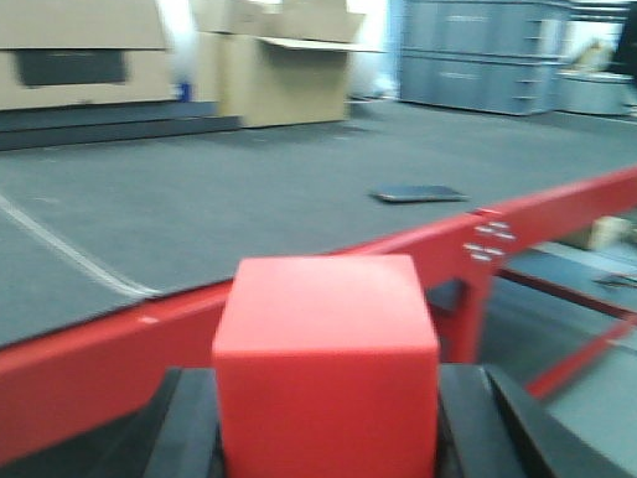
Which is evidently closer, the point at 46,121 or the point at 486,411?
the point at 486,411

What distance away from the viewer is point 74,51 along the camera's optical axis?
1586 millimetres

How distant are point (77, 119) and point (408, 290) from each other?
52.49 inches

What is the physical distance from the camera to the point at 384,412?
0.08m

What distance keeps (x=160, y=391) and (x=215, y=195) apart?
898mm

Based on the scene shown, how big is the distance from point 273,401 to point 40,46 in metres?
1.59

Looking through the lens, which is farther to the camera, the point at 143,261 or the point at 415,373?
the point at 143,261

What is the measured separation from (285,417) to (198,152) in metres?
1.15

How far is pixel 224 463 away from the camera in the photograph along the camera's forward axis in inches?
4.04

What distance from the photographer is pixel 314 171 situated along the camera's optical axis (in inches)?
44.67

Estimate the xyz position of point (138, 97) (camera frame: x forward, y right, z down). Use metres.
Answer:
(1.431, -0.416, -0.328)

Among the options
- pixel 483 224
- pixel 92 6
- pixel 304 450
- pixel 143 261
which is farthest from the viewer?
pixel 92 6

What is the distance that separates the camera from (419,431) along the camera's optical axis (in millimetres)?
73

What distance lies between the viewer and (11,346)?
569mm

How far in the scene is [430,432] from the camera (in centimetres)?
7.4

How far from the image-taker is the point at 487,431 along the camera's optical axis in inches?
2.80

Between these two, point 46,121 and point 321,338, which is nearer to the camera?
point 321,338

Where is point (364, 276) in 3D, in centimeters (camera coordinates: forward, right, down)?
(8.7, 0.7, 0.5)

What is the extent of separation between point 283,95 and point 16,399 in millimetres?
1101

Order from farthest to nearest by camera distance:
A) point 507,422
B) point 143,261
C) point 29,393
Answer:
point 143,261
point 29,393
point 507,422

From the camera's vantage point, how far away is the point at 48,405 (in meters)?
0.58

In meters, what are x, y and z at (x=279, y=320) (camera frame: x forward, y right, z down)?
(0.087, -0.006, 0.011)

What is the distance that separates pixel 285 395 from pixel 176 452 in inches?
0.81
